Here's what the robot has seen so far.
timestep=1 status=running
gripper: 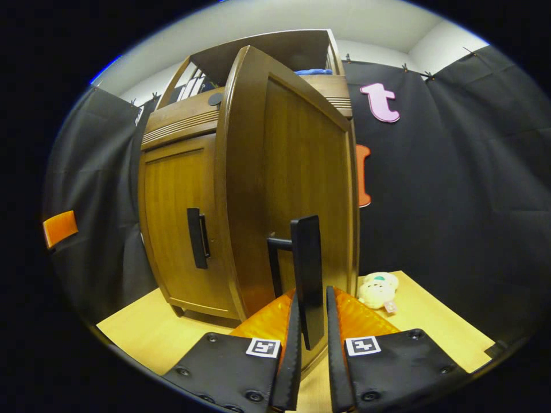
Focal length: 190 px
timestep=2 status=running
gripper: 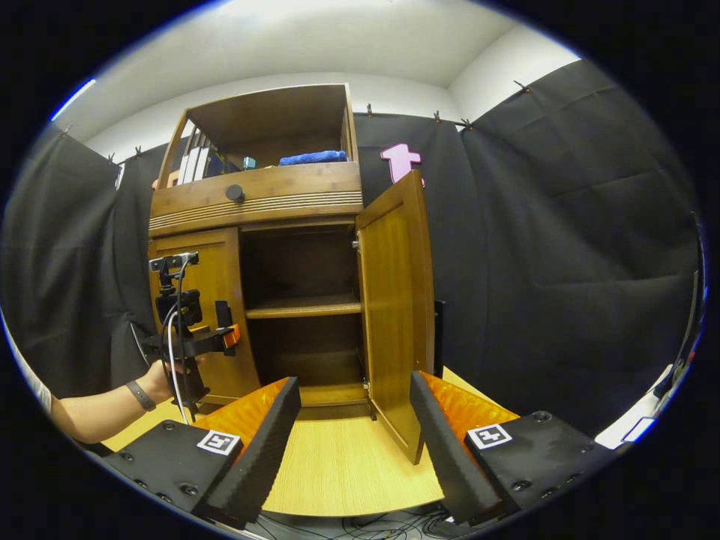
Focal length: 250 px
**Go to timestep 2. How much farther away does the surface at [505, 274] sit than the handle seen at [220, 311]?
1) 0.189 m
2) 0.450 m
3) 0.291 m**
2)

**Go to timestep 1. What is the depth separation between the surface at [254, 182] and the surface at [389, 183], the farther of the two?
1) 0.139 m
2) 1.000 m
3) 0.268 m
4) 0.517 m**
4)

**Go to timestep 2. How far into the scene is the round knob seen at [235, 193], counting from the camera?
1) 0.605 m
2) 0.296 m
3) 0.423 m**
3)

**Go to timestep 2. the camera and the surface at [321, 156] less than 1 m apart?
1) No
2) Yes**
2)

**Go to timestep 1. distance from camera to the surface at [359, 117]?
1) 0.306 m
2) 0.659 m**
2)

